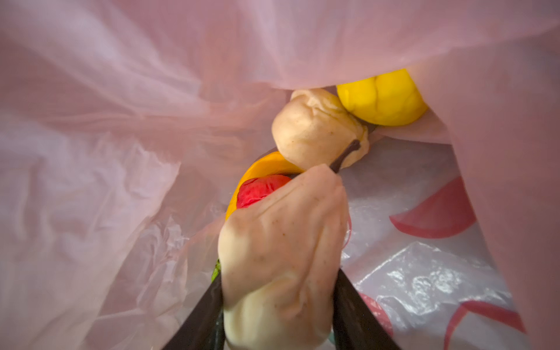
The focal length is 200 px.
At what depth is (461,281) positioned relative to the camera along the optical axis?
0.131m

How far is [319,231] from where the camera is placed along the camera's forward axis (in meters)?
0.084

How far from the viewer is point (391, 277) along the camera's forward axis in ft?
0.518

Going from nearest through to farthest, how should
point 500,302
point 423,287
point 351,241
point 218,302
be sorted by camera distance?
point 218,302
point 500,302
point 423,287
point 351,241

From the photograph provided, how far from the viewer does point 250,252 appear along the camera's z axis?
7.8 centimetres

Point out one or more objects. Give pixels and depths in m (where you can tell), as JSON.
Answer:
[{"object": "banana", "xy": [263, 165]}, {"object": "red fruit", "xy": [261, 188]}, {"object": "yellow round fruit", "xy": [384, 96], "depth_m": 0.124}, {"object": "beige lumpy fruit", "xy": [282, 242], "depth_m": 0.080}]

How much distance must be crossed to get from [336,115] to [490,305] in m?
0.148

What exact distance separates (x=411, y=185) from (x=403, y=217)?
0.080 feet

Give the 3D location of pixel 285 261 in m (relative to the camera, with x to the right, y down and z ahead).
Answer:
(0.004, 0.033, 0.079)

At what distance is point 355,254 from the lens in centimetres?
17.8

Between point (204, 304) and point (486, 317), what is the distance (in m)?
0.169

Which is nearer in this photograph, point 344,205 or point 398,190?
point 344,205

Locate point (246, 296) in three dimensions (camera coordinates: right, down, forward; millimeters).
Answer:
(-11, 45, 76)

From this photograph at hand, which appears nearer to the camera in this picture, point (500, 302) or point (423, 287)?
point (500, 302)

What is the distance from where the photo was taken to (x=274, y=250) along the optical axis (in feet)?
0.259

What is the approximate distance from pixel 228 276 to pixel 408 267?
0.474 feet

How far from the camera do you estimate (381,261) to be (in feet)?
0.537

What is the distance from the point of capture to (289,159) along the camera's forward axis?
16.5cm
